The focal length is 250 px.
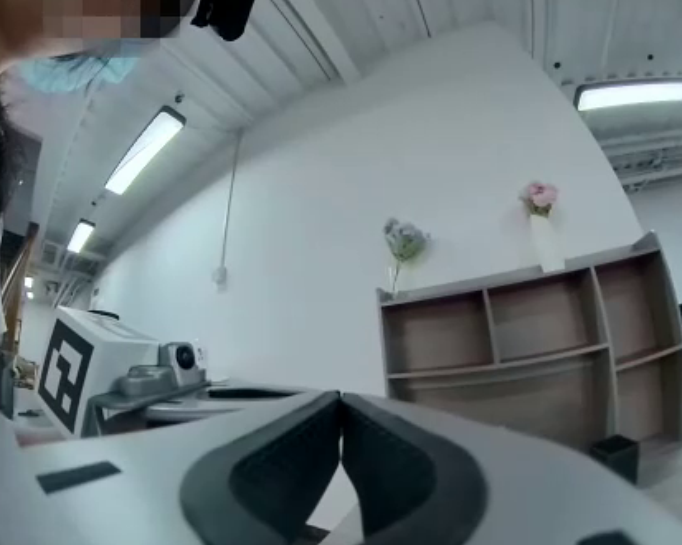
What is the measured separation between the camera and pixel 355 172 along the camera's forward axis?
1136mm

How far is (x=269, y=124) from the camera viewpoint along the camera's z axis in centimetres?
165.5

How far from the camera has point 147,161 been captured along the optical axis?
1.517 m

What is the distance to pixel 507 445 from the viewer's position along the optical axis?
0.192ft

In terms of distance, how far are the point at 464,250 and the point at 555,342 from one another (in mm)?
422

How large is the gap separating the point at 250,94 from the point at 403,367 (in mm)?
2001

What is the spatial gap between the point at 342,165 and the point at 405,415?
124.8 cm

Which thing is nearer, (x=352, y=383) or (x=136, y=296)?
(x=352, y=383)

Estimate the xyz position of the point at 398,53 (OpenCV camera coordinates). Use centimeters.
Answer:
(35.2, -138.2, 125.4)

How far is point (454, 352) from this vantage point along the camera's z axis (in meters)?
0.729

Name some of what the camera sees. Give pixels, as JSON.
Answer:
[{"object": "black box", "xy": [616, 456]}]

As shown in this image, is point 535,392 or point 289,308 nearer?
point 535,392

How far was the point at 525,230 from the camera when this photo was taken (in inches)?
28.53

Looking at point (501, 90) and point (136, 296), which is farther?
point (136, 296)

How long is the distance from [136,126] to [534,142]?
268.9 centimetres

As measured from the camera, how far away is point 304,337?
3.418 ft

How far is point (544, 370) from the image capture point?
578 mm

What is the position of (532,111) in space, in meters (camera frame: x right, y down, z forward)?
(0.805, -0.689, 0.787)
